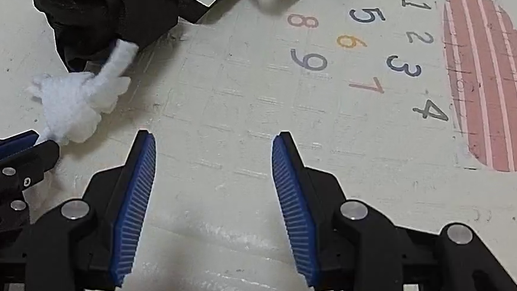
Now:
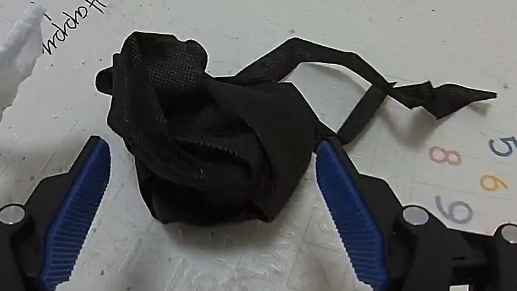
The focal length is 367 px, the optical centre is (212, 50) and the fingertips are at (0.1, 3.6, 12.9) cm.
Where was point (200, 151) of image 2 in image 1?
out of view
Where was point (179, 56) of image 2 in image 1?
out of view
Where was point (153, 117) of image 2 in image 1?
out of view
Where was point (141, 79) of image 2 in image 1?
out of view
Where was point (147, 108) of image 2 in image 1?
out of view
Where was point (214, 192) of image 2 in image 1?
[89, 25]
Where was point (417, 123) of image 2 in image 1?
out of view
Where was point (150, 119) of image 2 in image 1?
out of view
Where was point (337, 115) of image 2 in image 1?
out of view
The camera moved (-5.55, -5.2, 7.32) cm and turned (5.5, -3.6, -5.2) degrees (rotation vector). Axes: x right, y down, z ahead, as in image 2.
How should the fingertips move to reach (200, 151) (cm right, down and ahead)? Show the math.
Same point in image 1: out of view, so can't triangulate
Depth by eye ≈ 12.1 cm
Right of the camera = (x - centre x) * depth / focal length = (200 - 212) * 12.1 / 367 = -0.4 cm
Down from the camera = (y - centre y) * depth / focal length = (151 - 50) * 12.1 / 367 = 3.3 cm
Offset = (right, down, depth) - fingertips = (-0.4, 3.3, 12.1) - (0.1, 3.6, 12.9) = (-0.5, -0.3, -0.8) cm
Would closing now pinch that exact spot? yes
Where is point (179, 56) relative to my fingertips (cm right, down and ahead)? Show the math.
Same point in image 1: out of view, so can't triangulate
Depth by eye ≈ 15.1 cm
Right of the camera = (x - centre x) * depth / focal length = (179 - 212) * 15.1 / 367 = -1.4 cm
Down from the camera = (y - centre y) * depth / focal length = (56 - 50) * 15.1 / 367 = 0.2 cm
Offset = (right, down, depth) - fingertips = (-1.4, 0.2, 15.1) - (0.1, 3.6, 12.9) = (-1.5, -3.4, 2.2) cm
Would closing now pinch that exact spot? no
